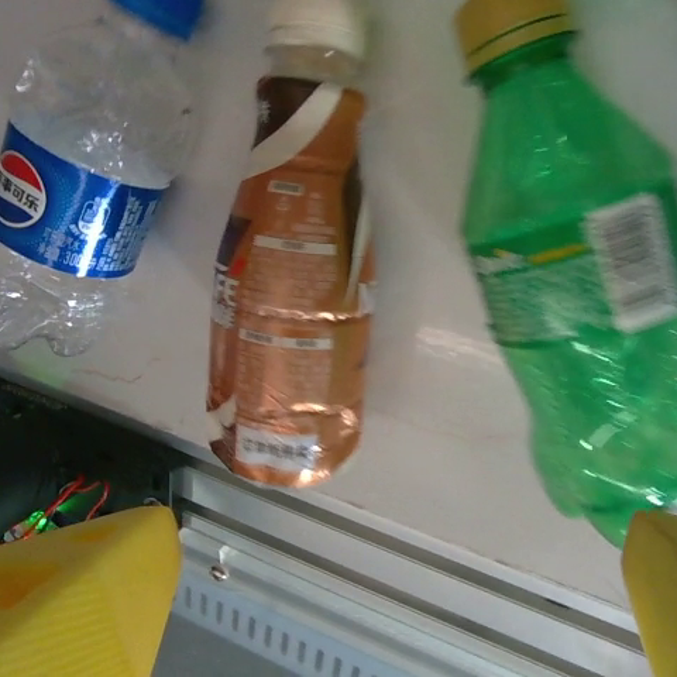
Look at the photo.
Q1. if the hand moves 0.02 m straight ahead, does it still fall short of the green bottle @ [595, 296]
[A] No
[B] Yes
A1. [B] Yes

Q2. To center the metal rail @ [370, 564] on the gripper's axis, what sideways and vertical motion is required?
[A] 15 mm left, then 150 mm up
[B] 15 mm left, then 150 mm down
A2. [B] 15 mm left, then 150 mm down

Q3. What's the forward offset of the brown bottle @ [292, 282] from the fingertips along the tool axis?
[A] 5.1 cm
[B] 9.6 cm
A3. [B] 9.6 cm

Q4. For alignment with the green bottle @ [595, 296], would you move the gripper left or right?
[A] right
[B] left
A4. [A] right

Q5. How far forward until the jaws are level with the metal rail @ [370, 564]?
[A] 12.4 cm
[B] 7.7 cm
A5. [A] 12.4 cm

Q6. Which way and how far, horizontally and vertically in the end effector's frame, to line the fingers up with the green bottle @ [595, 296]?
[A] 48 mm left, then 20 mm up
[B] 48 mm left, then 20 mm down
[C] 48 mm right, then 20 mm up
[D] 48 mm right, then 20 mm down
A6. [C] 48 mm right, then 20 mm up

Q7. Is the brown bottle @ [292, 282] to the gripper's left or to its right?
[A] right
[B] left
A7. [B] left

